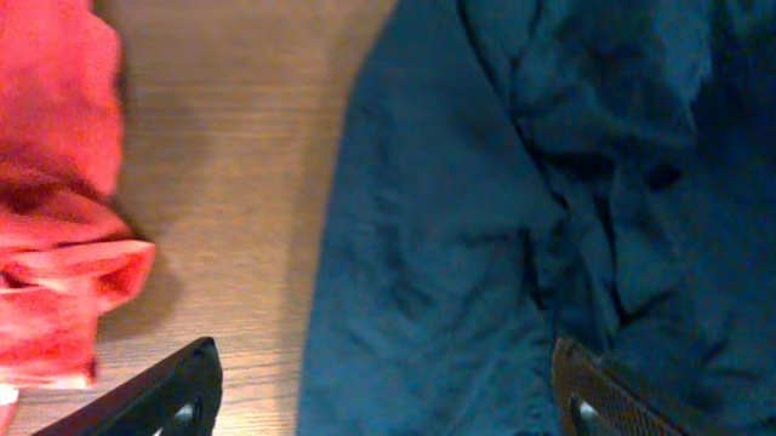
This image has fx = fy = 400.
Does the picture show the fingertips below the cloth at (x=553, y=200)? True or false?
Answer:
True.
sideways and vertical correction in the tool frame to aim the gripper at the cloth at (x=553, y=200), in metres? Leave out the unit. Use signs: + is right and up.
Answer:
[0.106, -0.029]
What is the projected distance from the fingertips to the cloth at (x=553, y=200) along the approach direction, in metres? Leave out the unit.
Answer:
0.162
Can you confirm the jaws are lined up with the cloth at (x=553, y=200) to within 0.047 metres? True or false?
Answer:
False.
